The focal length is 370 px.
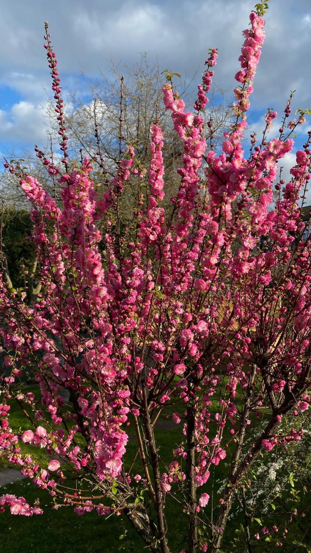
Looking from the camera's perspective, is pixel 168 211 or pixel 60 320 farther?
pixel 168 211

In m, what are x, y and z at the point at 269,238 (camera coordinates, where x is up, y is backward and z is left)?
(0.38, -3.63, -1.12)

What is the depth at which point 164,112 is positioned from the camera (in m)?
14.3

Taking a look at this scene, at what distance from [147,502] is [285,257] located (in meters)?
2.86

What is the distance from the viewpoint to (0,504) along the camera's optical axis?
11.0 ft

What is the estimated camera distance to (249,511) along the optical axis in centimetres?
534

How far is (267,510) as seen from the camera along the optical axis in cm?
498

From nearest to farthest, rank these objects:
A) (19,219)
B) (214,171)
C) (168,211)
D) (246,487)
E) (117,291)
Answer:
(214,171)
(117,291)
(246,487)
(168,211)
(19,219)

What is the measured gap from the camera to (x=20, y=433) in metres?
3.22

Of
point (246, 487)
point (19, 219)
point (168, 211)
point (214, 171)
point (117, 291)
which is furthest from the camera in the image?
point (19, 219)

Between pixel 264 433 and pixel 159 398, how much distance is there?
3.61ft

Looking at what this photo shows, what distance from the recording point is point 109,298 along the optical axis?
9.66ft

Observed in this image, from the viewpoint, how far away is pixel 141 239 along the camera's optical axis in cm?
340

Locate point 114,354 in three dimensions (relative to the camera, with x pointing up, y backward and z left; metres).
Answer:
(-0.64, -3.04, 0.34)

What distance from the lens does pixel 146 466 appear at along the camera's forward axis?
3.29 metres

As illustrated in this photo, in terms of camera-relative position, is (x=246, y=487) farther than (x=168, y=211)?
No

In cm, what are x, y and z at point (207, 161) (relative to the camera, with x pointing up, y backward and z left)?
(85, -270, -38)

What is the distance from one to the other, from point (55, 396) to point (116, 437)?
1273 millimetres

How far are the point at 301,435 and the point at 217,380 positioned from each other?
3.26 feet

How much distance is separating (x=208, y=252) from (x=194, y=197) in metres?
0.47

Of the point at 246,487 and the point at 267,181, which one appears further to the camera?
the point at 246,487

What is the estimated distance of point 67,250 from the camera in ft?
11.3

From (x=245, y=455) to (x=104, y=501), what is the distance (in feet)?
13.5
